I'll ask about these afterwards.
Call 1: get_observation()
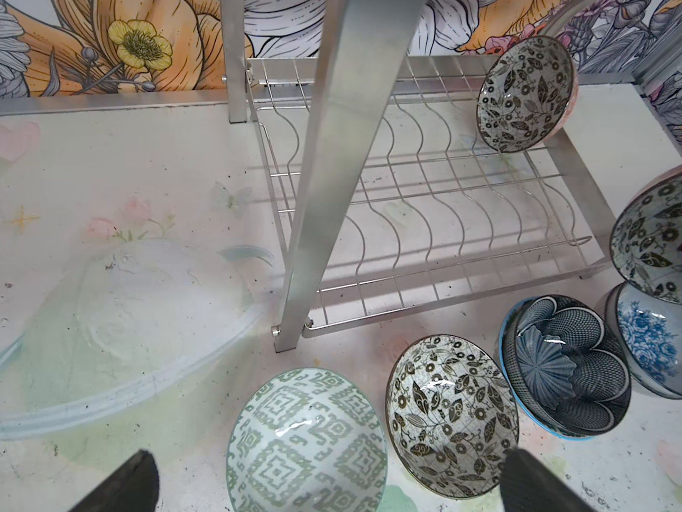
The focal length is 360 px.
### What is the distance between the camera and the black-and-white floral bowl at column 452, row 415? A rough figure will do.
0.34 metres.

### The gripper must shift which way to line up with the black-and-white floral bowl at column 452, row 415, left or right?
Right.

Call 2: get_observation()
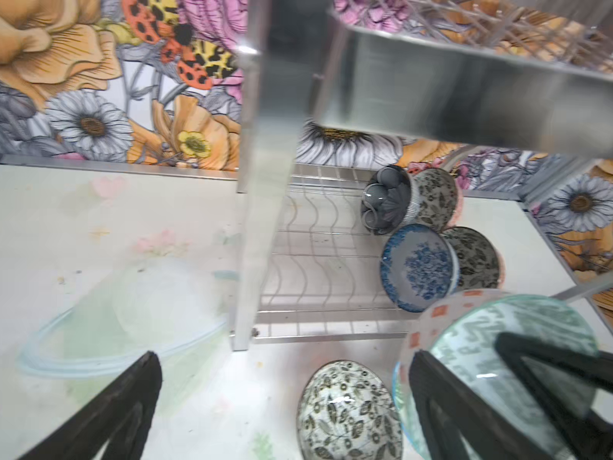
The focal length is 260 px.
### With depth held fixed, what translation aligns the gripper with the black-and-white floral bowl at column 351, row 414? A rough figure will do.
0.08 metres to the right / 0.26 metres down.

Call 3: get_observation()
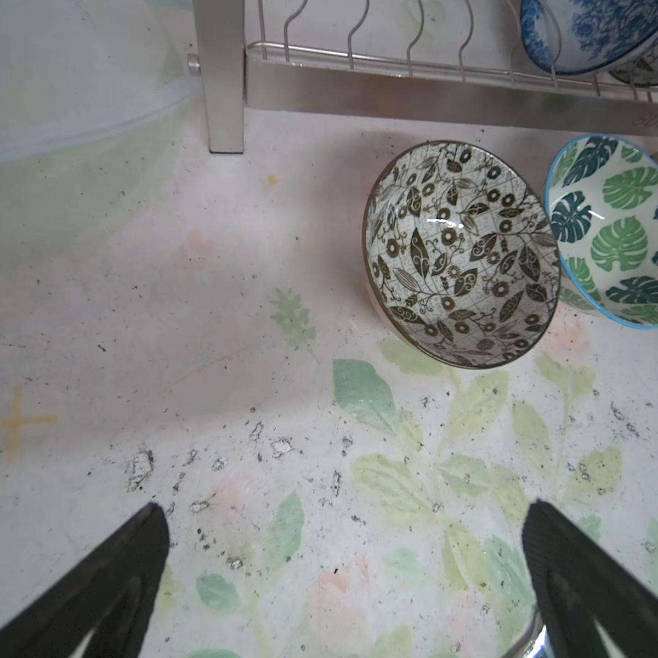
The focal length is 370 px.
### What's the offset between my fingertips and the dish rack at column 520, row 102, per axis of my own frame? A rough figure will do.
0.11 metres to the right / 0.10 metres up / 0.19 metres forward.

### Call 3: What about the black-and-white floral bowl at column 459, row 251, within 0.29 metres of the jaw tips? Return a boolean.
True

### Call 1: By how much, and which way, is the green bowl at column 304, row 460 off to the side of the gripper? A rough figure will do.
0.02 metres to the left.

